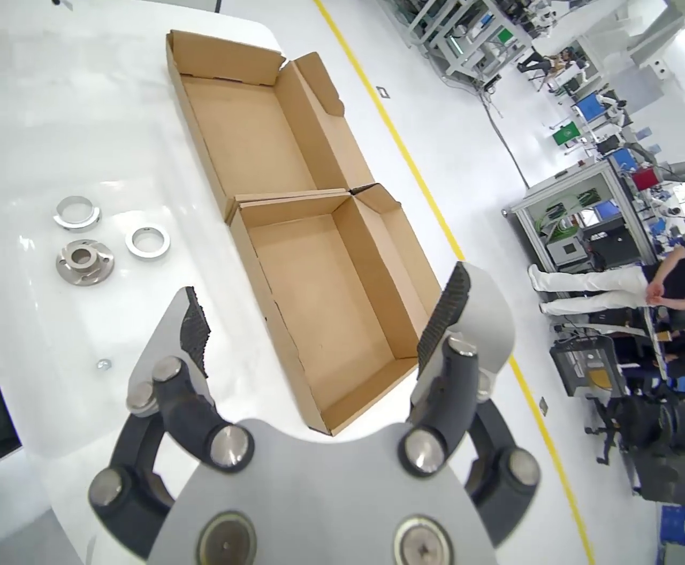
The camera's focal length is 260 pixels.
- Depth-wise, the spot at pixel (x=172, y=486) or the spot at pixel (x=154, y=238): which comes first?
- The spot at pixel (x=172, y=486).
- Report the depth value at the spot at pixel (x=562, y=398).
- ~2.266 m.
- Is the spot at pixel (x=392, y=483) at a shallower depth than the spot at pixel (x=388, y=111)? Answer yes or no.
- Yes.
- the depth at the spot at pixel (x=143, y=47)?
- ~0.420 m.
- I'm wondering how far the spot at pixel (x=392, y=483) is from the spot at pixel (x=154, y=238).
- ~0.392 m.
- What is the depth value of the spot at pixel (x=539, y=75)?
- ~4.782 m.
